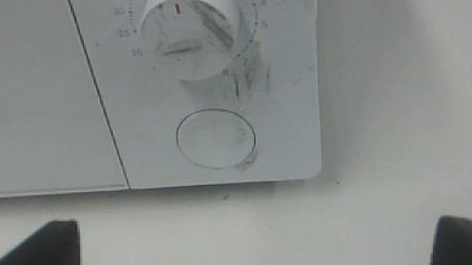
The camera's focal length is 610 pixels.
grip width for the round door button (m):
0.035
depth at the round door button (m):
0.272
